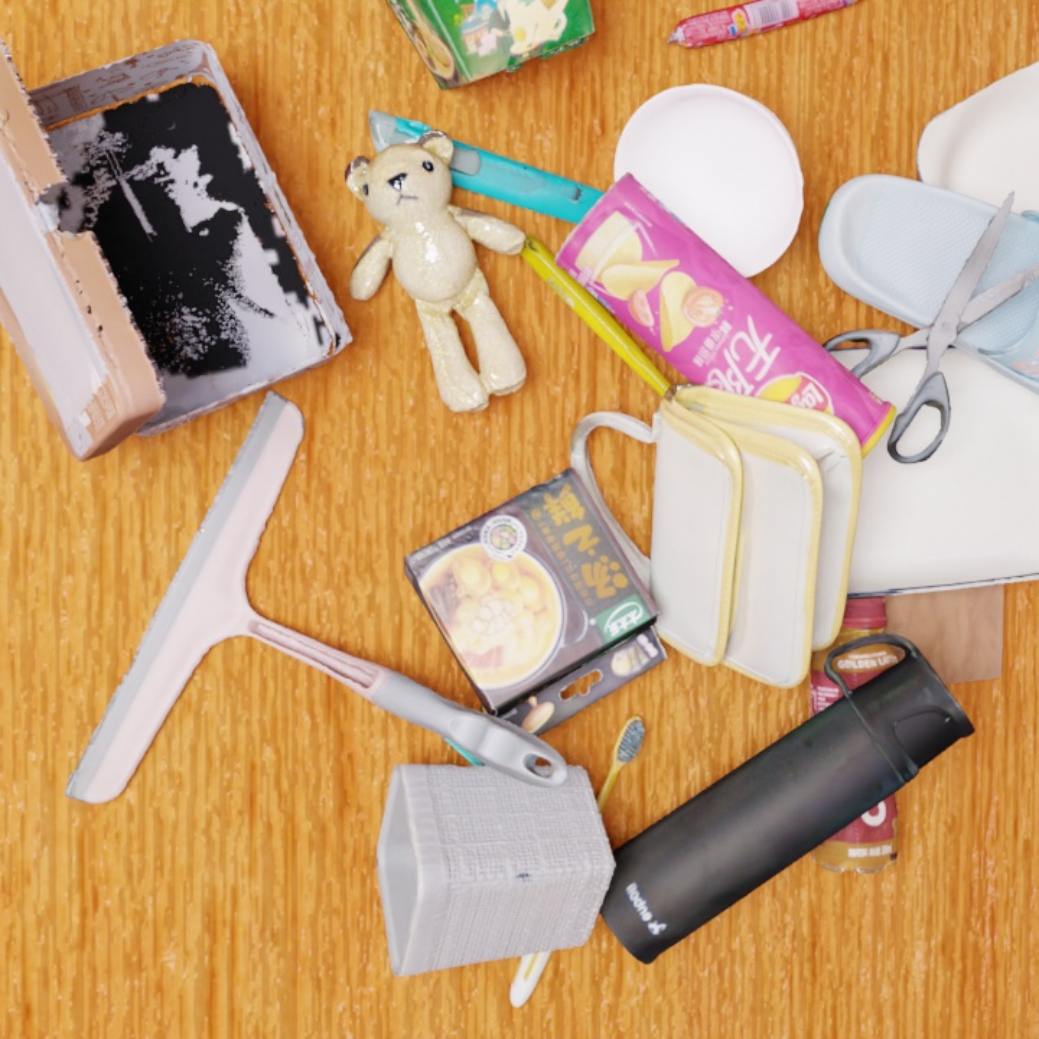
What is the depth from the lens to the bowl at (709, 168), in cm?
79.9
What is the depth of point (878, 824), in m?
0.828
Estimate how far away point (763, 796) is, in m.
0.766
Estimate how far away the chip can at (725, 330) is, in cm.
78.0
